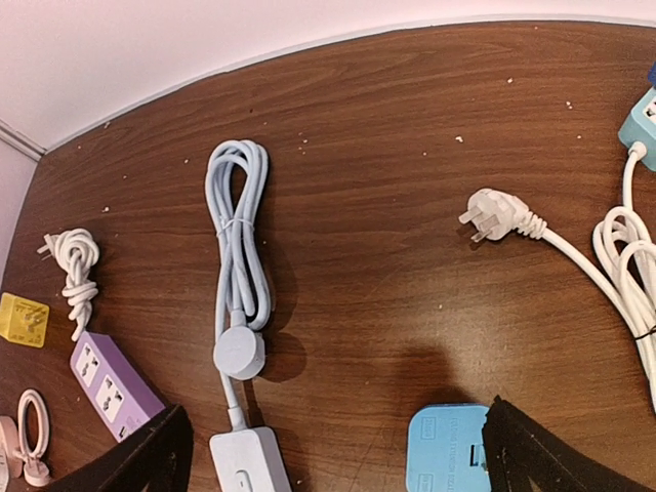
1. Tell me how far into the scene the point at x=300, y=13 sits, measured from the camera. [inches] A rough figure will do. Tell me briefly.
The point at x=300, y=13 lies at roughly 13 inches from the camera.
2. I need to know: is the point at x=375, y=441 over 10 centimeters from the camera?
yep
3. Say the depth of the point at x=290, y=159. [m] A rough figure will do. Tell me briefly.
The depth of the point at x=290, y=159 is 0.31 meters.
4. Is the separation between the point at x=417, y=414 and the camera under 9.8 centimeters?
nope
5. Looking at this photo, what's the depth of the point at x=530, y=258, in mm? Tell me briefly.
From the lens, the point at x=530, y=258 is about 216 millimeters away.
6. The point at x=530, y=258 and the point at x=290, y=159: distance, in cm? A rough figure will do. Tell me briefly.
The straight-line distance between the point at x=530, y=258 and the point at x=290, y=159 is 22 centimeters.
